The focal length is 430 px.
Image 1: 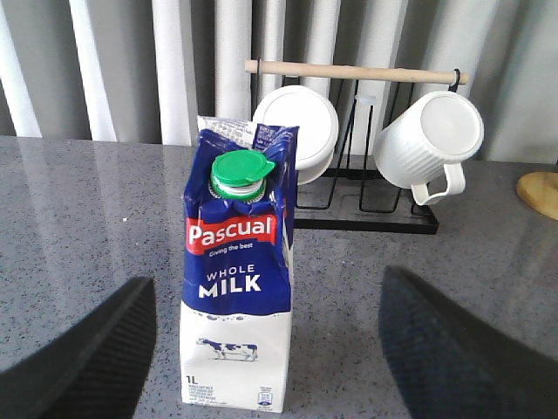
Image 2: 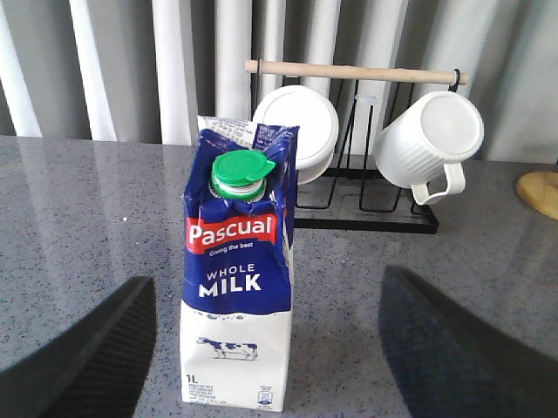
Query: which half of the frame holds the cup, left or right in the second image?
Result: right
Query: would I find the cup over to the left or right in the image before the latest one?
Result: right
